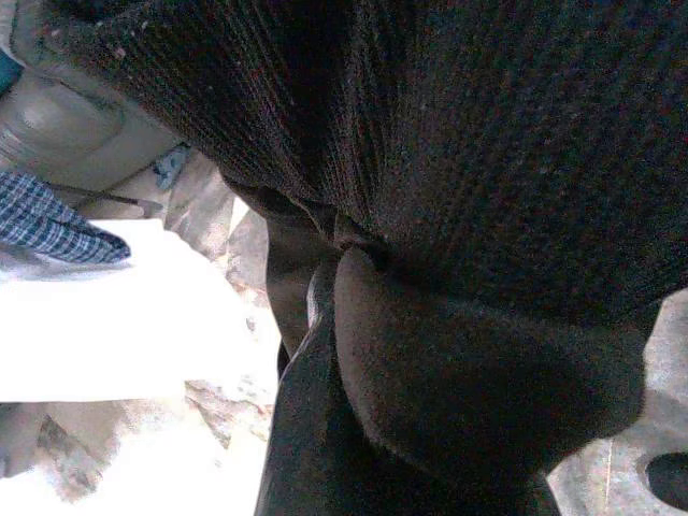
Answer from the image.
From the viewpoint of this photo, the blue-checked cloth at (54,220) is 656 mm away.
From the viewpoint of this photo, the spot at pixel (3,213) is 601 mm away.
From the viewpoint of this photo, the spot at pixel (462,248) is 51 mm away.
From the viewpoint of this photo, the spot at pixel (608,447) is 589 mm away.
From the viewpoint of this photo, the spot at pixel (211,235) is 1129 mm away.
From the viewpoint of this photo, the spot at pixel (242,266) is 1037 mm away.
